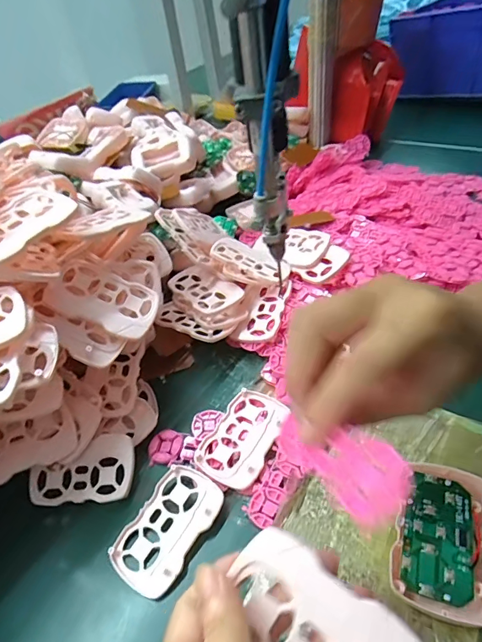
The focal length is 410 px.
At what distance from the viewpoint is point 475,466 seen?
0.951ft

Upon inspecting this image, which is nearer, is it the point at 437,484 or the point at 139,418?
the point at 437,484

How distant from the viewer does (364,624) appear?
17.4 centimetres

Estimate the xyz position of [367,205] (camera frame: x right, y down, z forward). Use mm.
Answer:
(164, -148, 540)

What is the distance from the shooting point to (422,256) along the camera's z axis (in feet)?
1.549

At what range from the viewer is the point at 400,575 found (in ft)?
0.750

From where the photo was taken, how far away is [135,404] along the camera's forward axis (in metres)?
0.368

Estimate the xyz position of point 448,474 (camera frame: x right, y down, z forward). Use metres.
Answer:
(0.139, 0.103, 0.271)

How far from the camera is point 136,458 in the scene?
35.1cm

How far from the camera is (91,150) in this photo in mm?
590

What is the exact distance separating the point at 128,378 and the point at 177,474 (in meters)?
0.102

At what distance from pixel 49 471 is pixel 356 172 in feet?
1.797

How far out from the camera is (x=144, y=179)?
48.9 centimetres

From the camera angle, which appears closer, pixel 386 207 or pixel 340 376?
pixel 340 376

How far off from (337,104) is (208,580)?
0.735 metres

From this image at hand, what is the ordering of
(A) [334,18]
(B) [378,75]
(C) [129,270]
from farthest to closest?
(B) [378,75] → (A) [334,18] → (C) [129,270]

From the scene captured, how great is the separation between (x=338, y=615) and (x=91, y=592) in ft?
0.629

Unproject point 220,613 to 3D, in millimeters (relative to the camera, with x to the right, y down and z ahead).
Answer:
(-9, 123, 163)

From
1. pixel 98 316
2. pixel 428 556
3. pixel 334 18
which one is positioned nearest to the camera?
pixel 428 556

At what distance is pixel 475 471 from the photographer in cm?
28.9

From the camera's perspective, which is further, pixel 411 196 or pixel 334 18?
pixel 334 18

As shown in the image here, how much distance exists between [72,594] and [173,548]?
7.8 centimetres

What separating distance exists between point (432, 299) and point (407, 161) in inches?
26.61
